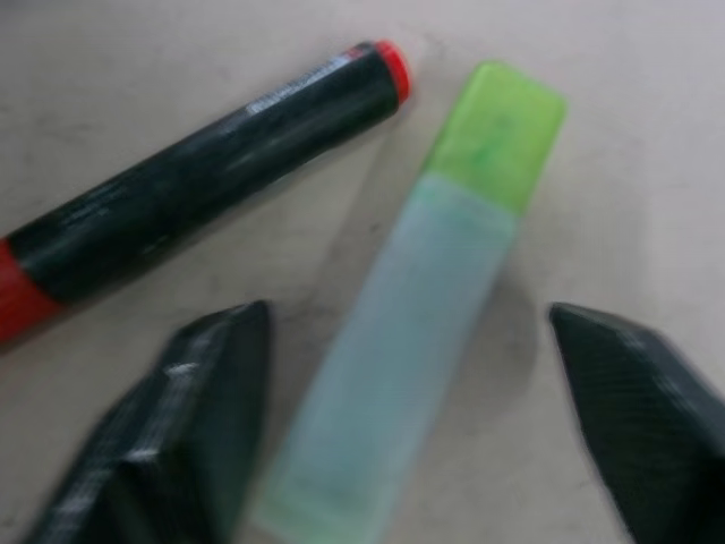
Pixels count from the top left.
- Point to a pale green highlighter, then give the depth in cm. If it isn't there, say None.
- column 419, row 330, 9.0 centimeters
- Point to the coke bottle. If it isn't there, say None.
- None
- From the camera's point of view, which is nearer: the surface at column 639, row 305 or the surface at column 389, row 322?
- the surface at column 389, row 322
